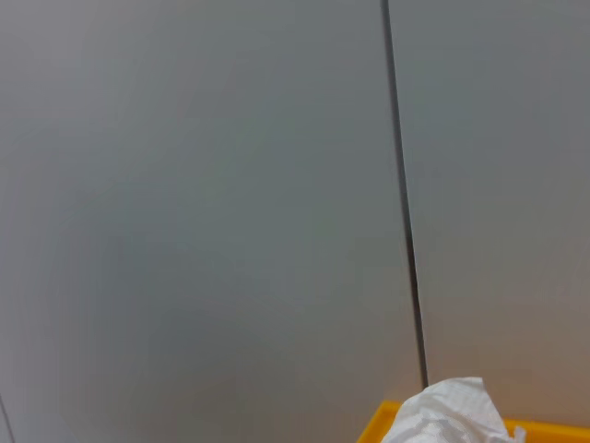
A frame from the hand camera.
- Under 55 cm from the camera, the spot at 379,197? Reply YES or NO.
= YES
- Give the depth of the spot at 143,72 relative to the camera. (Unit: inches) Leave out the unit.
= 13.6
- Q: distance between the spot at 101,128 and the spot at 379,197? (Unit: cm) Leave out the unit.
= 18.9
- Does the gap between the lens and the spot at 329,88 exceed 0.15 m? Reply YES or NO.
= YES
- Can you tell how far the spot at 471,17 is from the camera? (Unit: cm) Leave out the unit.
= 27.8
